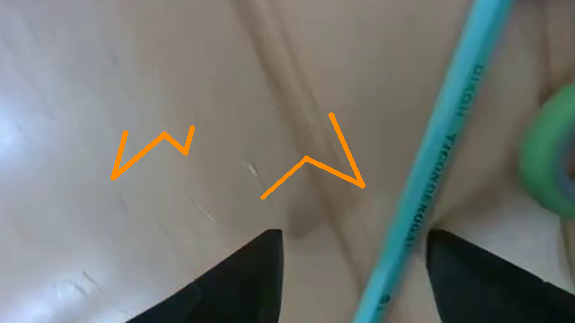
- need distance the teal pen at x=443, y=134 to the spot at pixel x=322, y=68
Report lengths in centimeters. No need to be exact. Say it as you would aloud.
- Three centimetres
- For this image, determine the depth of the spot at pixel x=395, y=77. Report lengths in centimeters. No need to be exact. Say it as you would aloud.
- Nine centimetres
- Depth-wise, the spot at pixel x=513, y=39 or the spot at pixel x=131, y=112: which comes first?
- The spot at pixel x=513, y=39
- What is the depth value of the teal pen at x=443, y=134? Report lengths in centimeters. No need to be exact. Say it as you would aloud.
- Nine centimetres
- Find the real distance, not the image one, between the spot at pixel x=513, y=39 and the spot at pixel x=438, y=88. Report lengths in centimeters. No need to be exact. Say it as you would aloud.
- Two centimetres
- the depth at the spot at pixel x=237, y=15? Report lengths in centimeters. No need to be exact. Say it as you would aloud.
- Nine centimetres
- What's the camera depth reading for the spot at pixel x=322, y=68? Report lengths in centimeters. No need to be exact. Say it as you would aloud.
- Nine centimetres
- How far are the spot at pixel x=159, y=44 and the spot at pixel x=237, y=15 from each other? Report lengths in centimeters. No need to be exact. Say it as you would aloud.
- Two centimetres
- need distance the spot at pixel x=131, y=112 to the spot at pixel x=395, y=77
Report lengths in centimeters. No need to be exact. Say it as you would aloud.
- Six centimetres
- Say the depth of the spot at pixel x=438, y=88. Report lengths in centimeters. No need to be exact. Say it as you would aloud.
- Nine centimetres
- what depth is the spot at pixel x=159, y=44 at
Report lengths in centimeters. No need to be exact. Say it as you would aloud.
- Ten centimetres
